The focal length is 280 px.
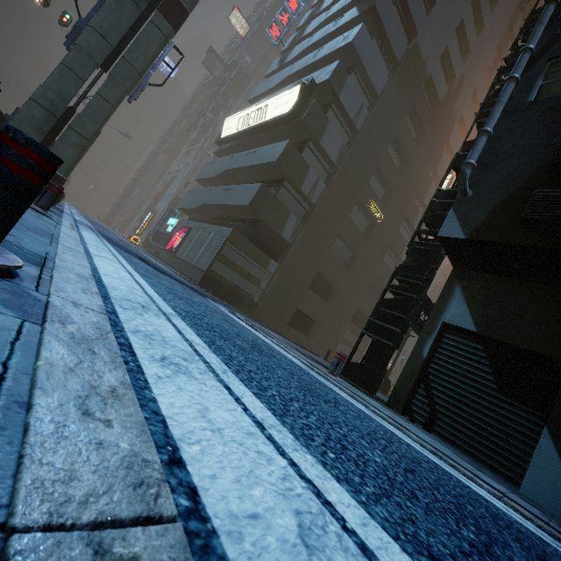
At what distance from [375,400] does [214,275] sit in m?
10.5

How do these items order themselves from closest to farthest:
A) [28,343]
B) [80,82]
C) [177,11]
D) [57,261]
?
[28,343] < [57,261] < [80,82] < [177,11]

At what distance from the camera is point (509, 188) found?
19.6 ft

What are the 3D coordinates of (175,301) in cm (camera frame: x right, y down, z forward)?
(-142, 29, 381)

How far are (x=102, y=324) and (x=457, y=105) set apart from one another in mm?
33122

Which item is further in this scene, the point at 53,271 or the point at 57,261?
the point at 57,261

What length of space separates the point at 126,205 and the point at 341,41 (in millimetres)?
45547

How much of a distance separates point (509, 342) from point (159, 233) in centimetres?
3101

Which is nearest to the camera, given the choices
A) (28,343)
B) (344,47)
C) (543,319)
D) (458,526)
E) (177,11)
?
(28,343)

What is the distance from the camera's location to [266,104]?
19.1m

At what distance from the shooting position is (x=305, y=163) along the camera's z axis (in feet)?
54.9

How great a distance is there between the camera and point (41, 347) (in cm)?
88

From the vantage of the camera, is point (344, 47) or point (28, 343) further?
point (344, 47)

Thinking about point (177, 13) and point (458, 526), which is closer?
point (458, 526)

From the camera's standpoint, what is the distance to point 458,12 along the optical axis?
22.2 m

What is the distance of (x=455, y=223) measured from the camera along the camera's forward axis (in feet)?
21.0

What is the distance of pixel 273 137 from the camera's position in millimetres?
19047

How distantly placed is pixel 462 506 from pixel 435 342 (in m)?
5.62

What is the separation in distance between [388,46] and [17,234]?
24.5m

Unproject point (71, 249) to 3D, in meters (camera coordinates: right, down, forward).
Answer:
(-2.21, -0.33, 2.96)

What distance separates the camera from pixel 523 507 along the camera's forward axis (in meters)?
3.35

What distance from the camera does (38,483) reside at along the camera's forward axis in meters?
0.47

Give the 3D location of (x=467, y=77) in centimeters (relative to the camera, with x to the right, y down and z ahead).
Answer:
(1676, -1818, 2512)
